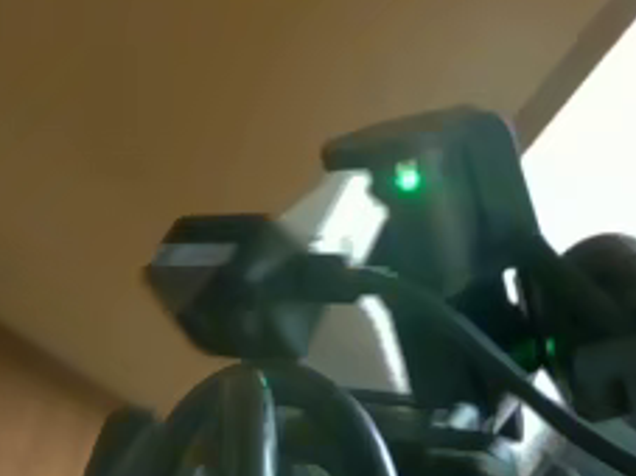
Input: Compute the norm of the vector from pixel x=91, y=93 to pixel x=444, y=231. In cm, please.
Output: The distance separating pixel x=91, y=93 and pixel x=444, y=231 is roughly 61.3 centimetres.
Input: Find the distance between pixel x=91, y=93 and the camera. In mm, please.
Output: The camera is separated from pixel x=91, y=93 by 859 millimetres.
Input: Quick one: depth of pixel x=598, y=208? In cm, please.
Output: Pixel x=598, y=208 is at a depth of 284.5 centimetres.
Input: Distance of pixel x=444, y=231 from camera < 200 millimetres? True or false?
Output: False
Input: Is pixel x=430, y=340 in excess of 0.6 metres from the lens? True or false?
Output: False
